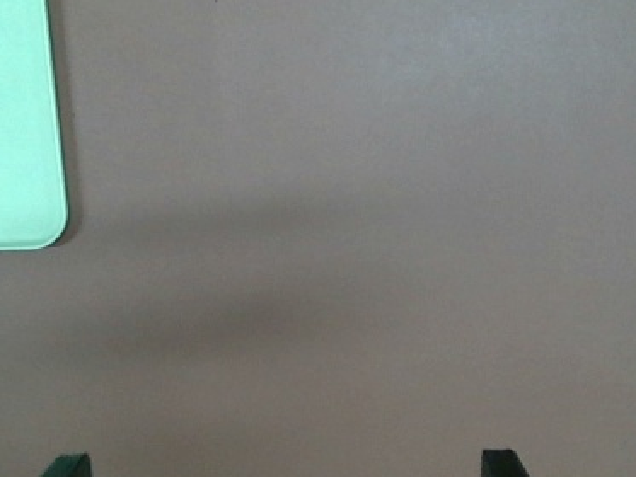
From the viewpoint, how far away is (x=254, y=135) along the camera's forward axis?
0.59m

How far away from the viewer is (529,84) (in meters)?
0.56

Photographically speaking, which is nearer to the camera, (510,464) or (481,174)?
(510,464)

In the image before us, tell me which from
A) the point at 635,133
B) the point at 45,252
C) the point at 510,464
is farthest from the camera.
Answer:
the point at 45,252

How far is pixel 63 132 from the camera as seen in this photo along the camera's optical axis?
1.956ft

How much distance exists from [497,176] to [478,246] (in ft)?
0.21

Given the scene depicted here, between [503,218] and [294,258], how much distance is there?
7.56 inches

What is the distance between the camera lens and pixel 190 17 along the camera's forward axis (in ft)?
1.87

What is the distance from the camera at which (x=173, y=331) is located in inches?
24.62

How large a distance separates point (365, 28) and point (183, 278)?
279 mm

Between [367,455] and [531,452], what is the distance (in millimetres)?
155

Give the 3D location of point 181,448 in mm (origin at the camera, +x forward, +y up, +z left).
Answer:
(647, -204, 132)

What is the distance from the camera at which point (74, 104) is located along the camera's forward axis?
1.940 ft

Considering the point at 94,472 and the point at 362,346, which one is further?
the point at 94,472

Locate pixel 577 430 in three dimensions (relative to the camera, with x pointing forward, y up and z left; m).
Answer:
(0.619, -0.181, -0.244)

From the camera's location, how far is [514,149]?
0.57 meters

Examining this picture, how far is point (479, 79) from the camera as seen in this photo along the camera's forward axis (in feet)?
1.85

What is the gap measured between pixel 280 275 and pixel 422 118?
0.624 ft

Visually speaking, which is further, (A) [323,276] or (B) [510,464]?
(A) [323,276]

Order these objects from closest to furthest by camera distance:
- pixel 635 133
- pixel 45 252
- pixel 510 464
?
pixel 510 464 < pixel 635 133 < pixel 45 252

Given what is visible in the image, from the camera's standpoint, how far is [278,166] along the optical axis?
0.59 metres

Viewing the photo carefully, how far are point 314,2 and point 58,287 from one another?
351mm

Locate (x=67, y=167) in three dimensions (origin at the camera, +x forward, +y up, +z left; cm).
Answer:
(60.3, 6.5, 22.8)
